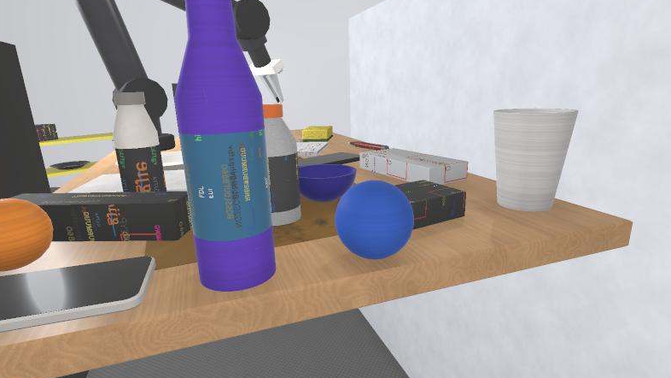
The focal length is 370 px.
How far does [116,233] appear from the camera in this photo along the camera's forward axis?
14.78 inches

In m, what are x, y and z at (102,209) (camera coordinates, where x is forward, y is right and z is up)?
(0.369, -0.229, -0.021)

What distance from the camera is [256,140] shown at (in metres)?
0.263

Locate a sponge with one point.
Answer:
[317,133]

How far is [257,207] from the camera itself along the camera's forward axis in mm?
272

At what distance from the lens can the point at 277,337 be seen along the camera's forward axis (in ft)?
4.757

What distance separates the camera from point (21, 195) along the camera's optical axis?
1.351 feet

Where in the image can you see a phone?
[329,159]

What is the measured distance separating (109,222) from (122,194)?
0.133 ft

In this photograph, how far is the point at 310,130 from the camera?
1049 mm

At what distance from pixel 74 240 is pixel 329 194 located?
10.82 inches

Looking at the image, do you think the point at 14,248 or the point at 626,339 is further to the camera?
the point at 626,339

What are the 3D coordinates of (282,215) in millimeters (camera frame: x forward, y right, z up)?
(406, -57, -28)

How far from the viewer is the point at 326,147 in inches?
37.16

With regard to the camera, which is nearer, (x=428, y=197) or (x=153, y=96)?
(x=428, y=197)

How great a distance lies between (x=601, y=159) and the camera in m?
0.547

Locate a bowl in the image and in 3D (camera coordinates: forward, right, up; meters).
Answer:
[325, 186], at (0.456, -0.012, 0.004)

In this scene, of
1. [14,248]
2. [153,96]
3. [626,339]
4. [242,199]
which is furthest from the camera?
[153,96]

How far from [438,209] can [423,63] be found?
26.13 inches

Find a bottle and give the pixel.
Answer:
(137, 145)

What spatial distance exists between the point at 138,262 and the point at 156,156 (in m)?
0.155
